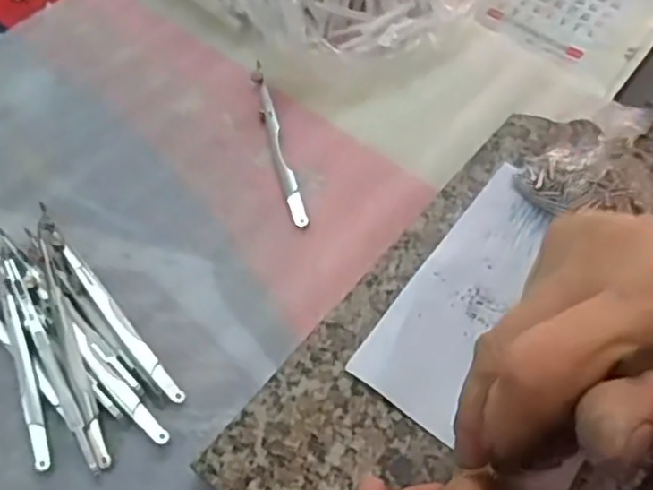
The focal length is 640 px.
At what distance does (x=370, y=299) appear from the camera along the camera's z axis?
271 mm

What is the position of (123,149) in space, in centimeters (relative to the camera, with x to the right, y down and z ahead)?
(-10.7, -5.0, 34.0)

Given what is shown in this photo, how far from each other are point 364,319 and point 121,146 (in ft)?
0.547

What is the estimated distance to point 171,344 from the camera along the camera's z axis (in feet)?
0.952

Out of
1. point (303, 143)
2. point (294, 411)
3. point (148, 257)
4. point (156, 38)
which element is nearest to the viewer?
point (294, 411)

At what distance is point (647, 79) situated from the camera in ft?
1.224

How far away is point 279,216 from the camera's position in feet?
1.053

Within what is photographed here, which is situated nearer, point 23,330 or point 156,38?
point 23,330

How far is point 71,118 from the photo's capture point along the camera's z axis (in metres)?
0.345

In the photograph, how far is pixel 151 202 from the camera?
326mm

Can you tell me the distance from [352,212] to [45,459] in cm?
17.9

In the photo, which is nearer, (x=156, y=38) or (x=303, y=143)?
(x=303, y=143)

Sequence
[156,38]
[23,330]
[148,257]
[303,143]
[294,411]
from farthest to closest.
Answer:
[156,38] → [303,143] → [148,257] → [23,330] → [294,411]

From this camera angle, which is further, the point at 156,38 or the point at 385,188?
the point at 156,38

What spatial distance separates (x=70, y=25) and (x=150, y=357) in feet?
0.726

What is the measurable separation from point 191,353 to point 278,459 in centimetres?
7.4

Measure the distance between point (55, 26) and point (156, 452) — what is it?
0.262m

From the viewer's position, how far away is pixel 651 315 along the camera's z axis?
0.503ft

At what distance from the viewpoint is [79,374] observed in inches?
10.66

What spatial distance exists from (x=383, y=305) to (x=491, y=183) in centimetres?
8.2

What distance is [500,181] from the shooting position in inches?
11.88

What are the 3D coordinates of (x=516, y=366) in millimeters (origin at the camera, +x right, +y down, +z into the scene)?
(48, 31, 161)

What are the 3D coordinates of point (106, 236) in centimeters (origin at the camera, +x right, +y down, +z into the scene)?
(-10.9, -0.4, 31.5)
